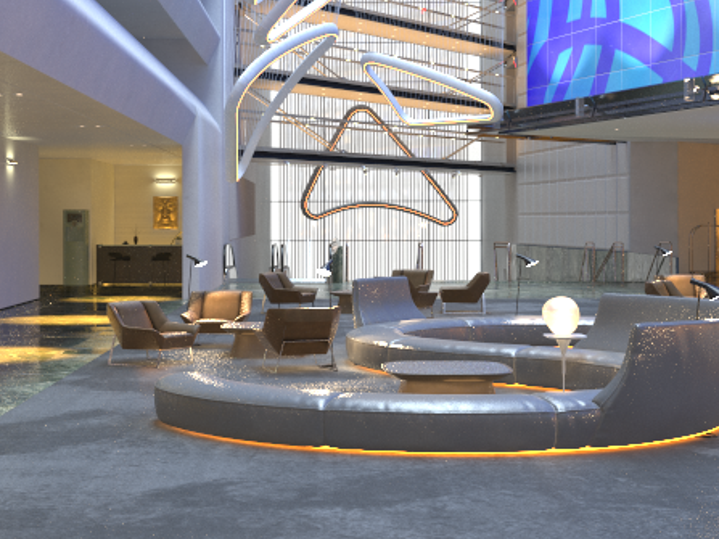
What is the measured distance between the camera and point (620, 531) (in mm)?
8245

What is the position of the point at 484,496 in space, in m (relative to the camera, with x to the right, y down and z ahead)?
(0.80, 1.45, 9.26)

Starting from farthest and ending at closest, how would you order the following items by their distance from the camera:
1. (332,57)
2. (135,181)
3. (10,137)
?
1. (332,57)
2. (135,181)
3. (10,137)

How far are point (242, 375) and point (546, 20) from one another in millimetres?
26229

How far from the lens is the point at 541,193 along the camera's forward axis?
56411 mm

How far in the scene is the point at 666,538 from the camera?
809cm

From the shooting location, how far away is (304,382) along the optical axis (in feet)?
51.2

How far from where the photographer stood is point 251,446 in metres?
11.2

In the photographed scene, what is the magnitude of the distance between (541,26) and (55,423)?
30.4 m

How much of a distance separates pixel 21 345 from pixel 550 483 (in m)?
12.1

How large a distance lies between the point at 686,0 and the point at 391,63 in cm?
877

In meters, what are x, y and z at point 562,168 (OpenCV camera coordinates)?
(7.55, -3.80, 53.56)

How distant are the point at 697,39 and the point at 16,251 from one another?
52.6 feet

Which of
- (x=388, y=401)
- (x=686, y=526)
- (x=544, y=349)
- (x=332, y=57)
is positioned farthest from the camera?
(x=332, y=57)

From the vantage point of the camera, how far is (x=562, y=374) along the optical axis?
578 inches

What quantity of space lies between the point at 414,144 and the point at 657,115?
19822 mm

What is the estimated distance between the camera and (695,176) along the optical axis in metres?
47.1

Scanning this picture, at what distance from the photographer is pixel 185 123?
3061cm

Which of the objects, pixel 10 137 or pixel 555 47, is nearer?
pixel 10 137

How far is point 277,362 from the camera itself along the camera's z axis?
17.7m

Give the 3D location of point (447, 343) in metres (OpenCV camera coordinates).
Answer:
(0.96, 0.81, 15.74)

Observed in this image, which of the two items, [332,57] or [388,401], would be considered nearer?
[388,401]

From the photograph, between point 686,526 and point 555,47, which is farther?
point 555,47
